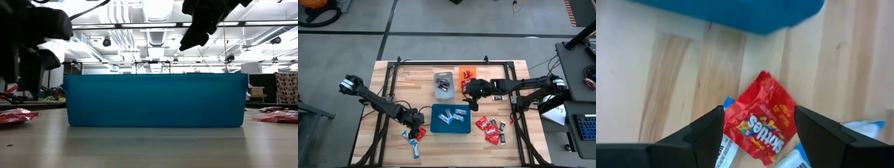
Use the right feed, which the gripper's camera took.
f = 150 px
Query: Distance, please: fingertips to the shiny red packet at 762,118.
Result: Something like 3.9 cm.
